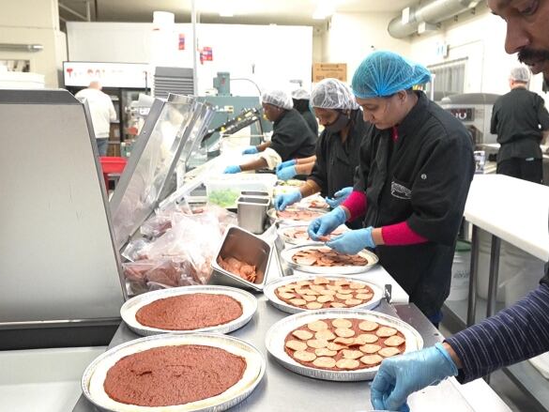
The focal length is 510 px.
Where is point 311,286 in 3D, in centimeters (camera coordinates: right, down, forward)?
(12, 26, 166)

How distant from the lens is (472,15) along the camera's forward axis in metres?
7.67

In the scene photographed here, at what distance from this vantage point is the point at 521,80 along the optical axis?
5390mm

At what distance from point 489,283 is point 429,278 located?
44.1 inches

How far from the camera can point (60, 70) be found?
349 inches

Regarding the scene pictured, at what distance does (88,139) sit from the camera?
3.56 ft

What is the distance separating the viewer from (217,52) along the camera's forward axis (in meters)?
10.1

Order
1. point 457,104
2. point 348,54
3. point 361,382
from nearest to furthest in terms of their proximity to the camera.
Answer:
1. point 361,382
2. point 457,104
3. point 348,54

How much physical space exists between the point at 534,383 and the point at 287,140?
2.74m

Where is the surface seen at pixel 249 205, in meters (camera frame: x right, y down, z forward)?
(-0.12, 0.00, 2.49)

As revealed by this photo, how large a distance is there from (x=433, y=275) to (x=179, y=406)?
1400 millimetres

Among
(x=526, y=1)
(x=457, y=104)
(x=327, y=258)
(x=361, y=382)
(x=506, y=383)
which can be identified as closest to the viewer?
(x=526, y=1)

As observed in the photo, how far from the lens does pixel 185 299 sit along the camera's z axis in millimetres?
1496

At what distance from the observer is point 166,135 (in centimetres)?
190

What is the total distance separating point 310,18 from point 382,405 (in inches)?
434

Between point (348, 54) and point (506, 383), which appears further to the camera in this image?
point (348, 54)

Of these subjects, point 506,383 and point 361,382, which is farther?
point 506,383

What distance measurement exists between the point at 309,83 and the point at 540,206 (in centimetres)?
782

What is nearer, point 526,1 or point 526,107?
point 526,1

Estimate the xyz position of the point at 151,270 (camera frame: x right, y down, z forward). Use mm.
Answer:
(-379, 200, 1602)

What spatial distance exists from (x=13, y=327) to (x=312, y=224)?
1.29 metres

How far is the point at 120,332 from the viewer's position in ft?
4.24

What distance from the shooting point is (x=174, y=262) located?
165 cm
